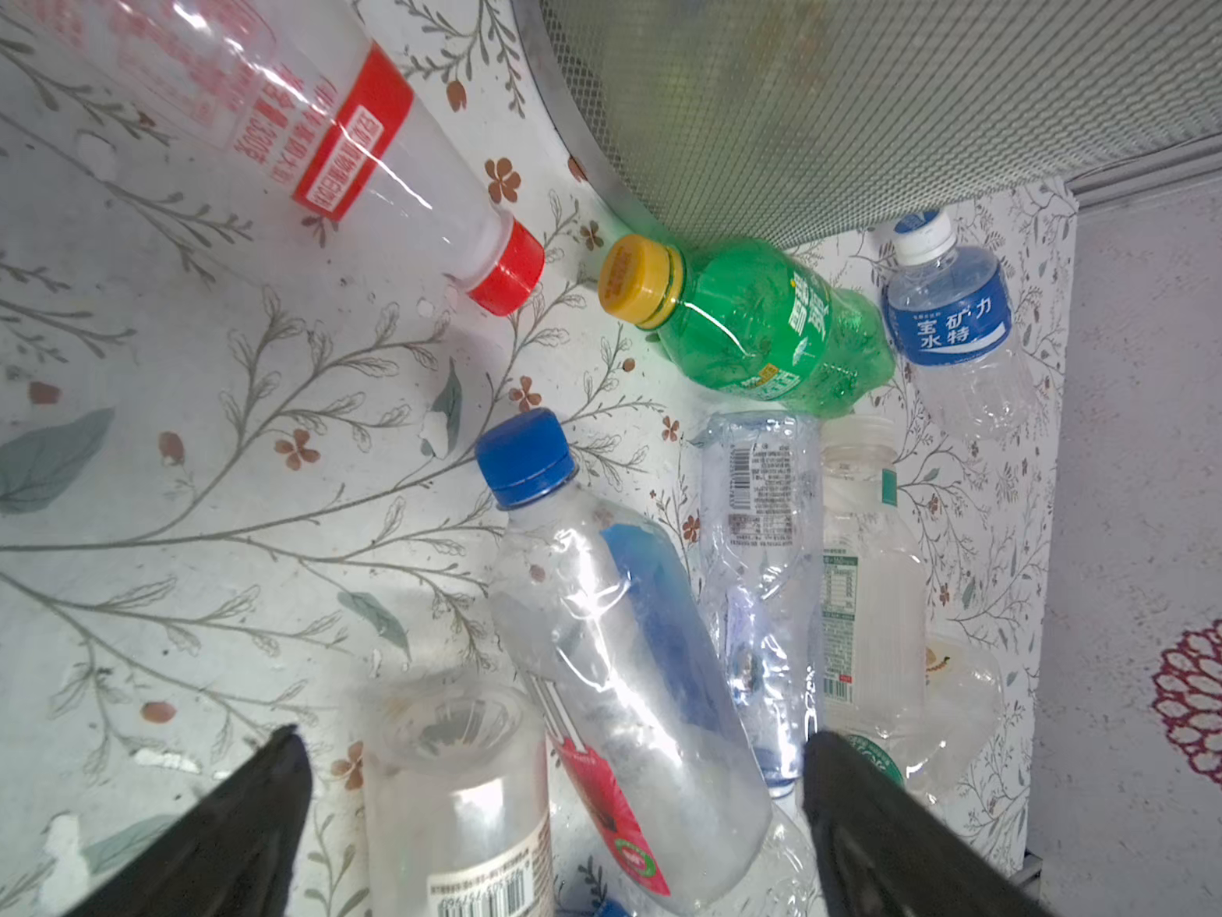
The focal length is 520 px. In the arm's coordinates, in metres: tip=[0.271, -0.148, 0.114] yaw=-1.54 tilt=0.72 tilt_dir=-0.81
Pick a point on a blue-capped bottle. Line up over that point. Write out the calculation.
Blue-capped bottle: at (946, 306)
Spot straight below the gripper: (401, 611)
Gap right in the image: about 0.328 m
Gap up in the image: about 0.139 m
Image right, in the arm's axes = (cos(yaw), sin(yaw)) = (cos(-1.54), sin(-1.54)) = (0.031, -1.000)
Image up, in the arm's axes = (-sin(yaw), cos(yaw)) = (1.000, 0.031)
Move = gap right * image right + gap up * image up = 0.328 * (0.031, -1.000) + 0.139 * (1.000, 0.031) = (0.149, -0.324) m
Goal = tip + move = (0.271, -0.148) + (0.149, -0.324) = (0.420, -0.472) m
Length of the move = sqrt(0.149^2 + (-0.324)^2) = 0.357 m
Lined up already (within 0.02 m)? 0.357 >= 0.02, so no
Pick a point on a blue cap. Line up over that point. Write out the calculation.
Blue cap: at (525, 462)
Spot straight below the gripper: (401, 611)
Gap right in the image: about 0.027 m
Gap up in the image: about 0.049 m
Image right, in the arm's axes = (cos(yaw), sin(yaw)) = (cos(-1.54), sin(-1.54)) = (0.031, -1.000)
Image up, in the arm's axes = (-sin(yaw), cos(yaw)) = (1.000, 0.031)
Move = gap right * image right + gap up * image up = 0.027 * (0.031, -1.000) + 0.049 * (1.000, 0.031) = (0.050, -0.025) m
Goal = tip + move = (0.271, -0.148) + (0.050, -0.025) = (0.321, -0.173) m
Length of the move = sqrt(0.050^2 + (-0.025)^2) = 0.056 m
Lined up already (within 0.02 m)? 0.056 >= 0.02, so no
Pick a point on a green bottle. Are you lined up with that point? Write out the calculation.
Green bottle: at (759, 329)
Spot straight below the gripper: (401, 611)
Gap right in the image: about 0.129 m
Gap up in the image: about 0.099 m
Image right, in the arm's axes = (cos(yaw), sin(yaw)) = (cos(-1.54), sin(-1.54)) = (0.031, -1.000)
Image up, in the arm's axes = (-sin(yaw), cos(yaw)) = (1.000, 0.031)
Move = gap right * image right + gap up * image up = 0.129 * (0.031, -1.000) + 0.099 * (1.000, 0.031) = (0.103, -0.126) m
Goal = tip + move = (0.271, -0.148) + (0.103, -0.126) = (0.374, -0.274) m
Length of the move = sqrt(0.103^2 + (-0.126)^2) = 0.163 m
Lined up (within 0.02 m)? 0.163 >= 0.02, so no
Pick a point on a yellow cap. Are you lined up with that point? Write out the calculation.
Yellow cap: at (640, 284)
Spot straight below the gripper: (401, 611)
Gap right in the image: about 0.076 m
Gap up in the image: about 0.111 m
Image right, in the arm's axes = (cos(yaw), sin(yaw)) = (cos(-1.54), sin(-1.54)) = (0.031, -1.000)
Image up, in the arm's axes = (-sin(yaw), cos(yaw)) = (1.000, 0.031)
Move = gap right * image right + gap up * image up = 0.076 * (0.031, -1.000) + 0.111 * (1.000, 0.031) = (0.113, -0.073) m
Goal = tip + move = (0.271, -0.148) + (0.113, -0.073) = (0.384, -0.221) m
Length of the move = sqrt(0.113^2 + (-0.073)^2) = 0.135 m
Lined up (within 0.02 m)? 0.135 >= 0.02, so no
